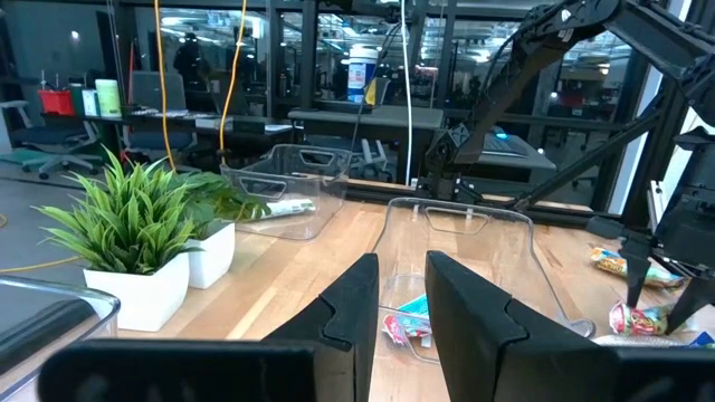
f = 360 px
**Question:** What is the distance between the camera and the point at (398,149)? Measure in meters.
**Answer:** 1.134 meters

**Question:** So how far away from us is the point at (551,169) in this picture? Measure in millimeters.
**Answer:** 991 millimeters

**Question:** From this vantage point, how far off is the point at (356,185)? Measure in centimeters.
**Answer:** 85.2 centimeters

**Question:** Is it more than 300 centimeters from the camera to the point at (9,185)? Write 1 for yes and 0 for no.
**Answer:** 1

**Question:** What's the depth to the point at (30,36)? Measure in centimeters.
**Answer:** 345.8 centimeters

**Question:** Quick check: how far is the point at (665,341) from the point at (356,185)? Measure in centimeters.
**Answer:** 60.8 centimeters

